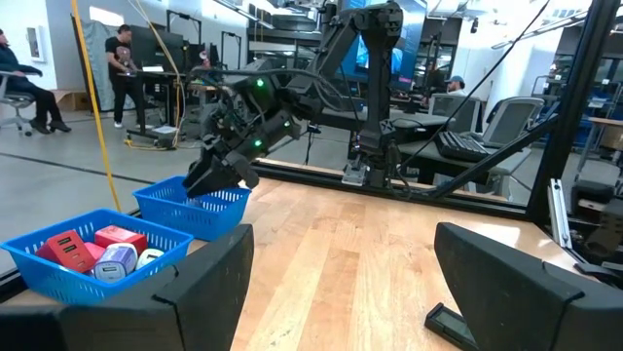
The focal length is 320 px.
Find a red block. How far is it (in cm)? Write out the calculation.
Pixel: (119, 237)
Edges: (96, 233), (147, 244)
Apparent size = √((147 - 96)² + (244 - 233)²) = 52 px
Actual size ≈ 5.9 cm
Distance = focal length × actual size / apparent size = 320 × 5.9 / 52 = 36.3 cm
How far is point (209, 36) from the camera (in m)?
4.396
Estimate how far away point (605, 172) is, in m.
4.038
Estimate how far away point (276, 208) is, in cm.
62.6
